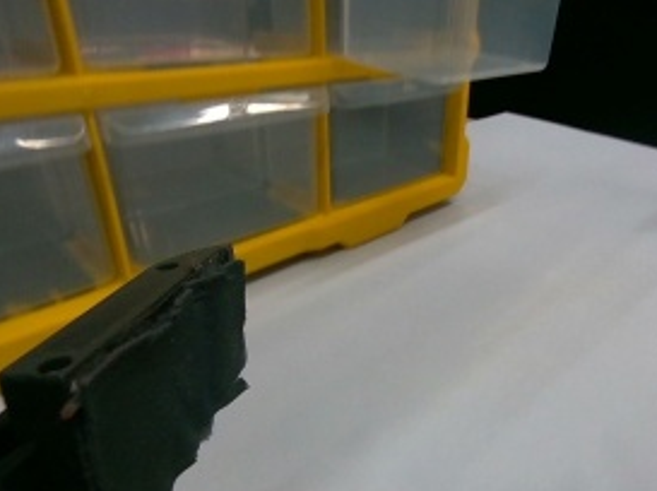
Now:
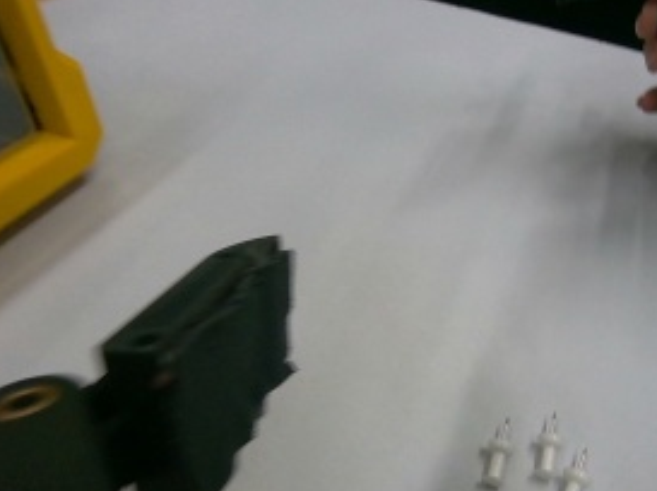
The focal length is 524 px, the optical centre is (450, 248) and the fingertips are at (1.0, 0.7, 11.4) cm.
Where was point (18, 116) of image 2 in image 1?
[436, 163]
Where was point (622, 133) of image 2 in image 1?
out of view
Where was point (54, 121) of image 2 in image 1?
[450, 168]
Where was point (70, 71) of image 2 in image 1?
[466, 146]
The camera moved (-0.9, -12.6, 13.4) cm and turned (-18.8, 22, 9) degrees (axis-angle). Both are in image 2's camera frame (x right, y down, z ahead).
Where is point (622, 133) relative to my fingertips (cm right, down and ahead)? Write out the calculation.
Same point in image 1: out of view, so can't triangulate
Depth by eye ≈ 33.9 cm
Right of the camera = (x − centre x) × depth ÷ focal length = (622 − 450) × 33.9 ÷ 524 = 11.1 cm
Down from the camera = (y − centre y) × depth ÷ focal length = (133 − 248) × 33.9 ÷ 524 = -7.4 cm
Offset = (right, down, depth) − fingertips = (11.1, -7.4, 33.9) − (1.0, 0.7, 11.4) = (10.1, -8.1, 22.5) cm
Between the fingers? no
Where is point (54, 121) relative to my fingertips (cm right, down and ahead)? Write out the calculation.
Same point in image 1: (450, 168)
Lens distortion: small
With the camera's turn undone = (450, 168) rotated by (18.8, -22, -9) degrees = (192, -23)
Disparity in y = -23 − 121 = -144 px
Pixels from centre = -23 − 248 = -271 px
Depth = (focal length × move down − pixels from centre × move ahead) ÷ disparity = (524 × (-12.6) − (-271) × 13.4) ÷ (-144) = (-6602.4 − (-3631.4)) ÷ (-144) = -2971 ÷ (-144) = 20.6 cm
Right of the camera ≈ -15.8 cm
Down from the camera ≈ -5.1 cm
Offset = (right, down, depth) − fingertips = (-15.8, -5.1, 20.6) − (1.0, 0.7, 11.4) = (-16.8, -5.8, 9.2) cm
Between the fingers? no
